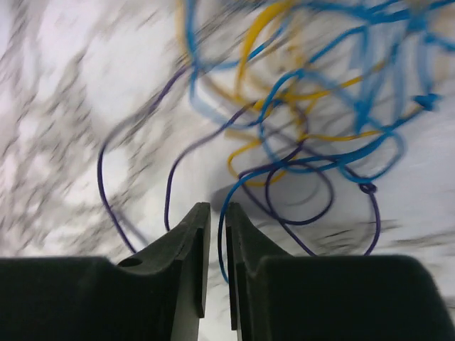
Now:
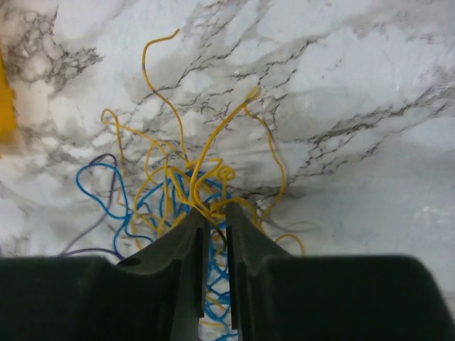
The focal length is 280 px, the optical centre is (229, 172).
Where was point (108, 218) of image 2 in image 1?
hidden
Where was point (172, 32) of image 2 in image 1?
out of view
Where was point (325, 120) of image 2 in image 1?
[123, 121]
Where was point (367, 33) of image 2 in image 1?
[111, 33]
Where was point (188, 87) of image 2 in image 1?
[25, 135]
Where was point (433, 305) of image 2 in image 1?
on the gripper
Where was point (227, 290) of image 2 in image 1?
hidden
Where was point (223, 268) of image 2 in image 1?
hidden
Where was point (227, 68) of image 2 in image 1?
[40, 107]
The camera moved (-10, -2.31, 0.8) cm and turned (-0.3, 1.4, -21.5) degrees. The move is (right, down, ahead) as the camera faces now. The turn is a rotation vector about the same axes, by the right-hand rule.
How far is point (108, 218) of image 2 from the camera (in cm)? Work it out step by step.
In image 1: hidden, so can't triangulate
Depth ≈ 23.6 cm
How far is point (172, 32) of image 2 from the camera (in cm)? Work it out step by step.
In image 1: out of view, so can't triangulate
Depth ≈ 17.6 cm
